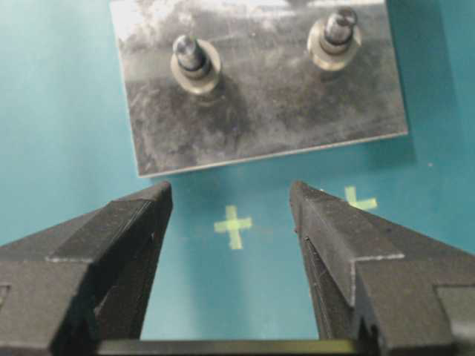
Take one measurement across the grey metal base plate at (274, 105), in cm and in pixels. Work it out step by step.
Physical size ≈ 14.6 cm
Edges: (126, 89), (393, 46)
Size in the image = sqrt((393 - 126)^2 + (89 - 46)^2) = 270 px
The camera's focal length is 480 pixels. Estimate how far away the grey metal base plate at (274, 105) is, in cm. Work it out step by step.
Depth = focal length * physical size / size in the image = 480 * 14.6 / 270 = 26.0 cm
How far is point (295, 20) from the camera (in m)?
0.261
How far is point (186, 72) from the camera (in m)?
0.228
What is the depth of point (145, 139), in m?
0.265
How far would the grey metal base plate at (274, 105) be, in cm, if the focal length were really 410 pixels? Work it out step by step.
Depth = focal length * physical size / size in the image = 410 * 14.6 / 270 = 22.2 cm
